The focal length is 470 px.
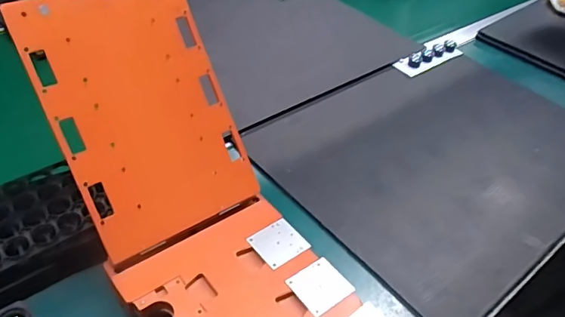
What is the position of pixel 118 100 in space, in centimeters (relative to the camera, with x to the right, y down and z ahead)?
(-14.6, -5.2, 42.4)

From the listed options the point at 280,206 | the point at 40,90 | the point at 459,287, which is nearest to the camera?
the point at 40,90

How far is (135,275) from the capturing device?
41.9 cm

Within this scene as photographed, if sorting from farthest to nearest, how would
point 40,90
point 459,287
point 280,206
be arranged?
1. point 280,206
2. point 459,287
3. point 40,90

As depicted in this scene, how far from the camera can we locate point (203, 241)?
0.454m

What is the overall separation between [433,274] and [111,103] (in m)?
0.354

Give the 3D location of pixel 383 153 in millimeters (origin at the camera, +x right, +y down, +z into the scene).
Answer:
(130, -6, 611)

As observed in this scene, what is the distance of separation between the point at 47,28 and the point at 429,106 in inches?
20.10

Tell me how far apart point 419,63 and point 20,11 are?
23.54 inches

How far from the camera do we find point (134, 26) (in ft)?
1.433

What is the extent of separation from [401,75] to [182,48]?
1.391ft

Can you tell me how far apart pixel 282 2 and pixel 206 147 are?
0.538 m

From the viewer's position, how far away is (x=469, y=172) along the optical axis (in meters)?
0.599

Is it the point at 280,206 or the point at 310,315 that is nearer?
the point at 310,315

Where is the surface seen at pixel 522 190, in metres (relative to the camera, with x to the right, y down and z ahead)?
(0.299, 0.040, 0.590)

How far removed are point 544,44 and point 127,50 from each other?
0.810 meters

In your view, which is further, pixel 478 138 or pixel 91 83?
pixel 478 138

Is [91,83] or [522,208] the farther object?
[522,208]

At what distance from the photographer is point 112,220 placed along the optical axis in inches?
16.25

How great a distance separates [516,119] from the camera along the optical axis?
688mm

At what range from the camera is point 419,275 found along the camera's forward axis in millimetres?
480

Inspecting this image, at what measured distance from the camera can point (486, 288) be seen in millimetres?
478

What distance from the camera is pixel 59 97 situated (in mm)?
399
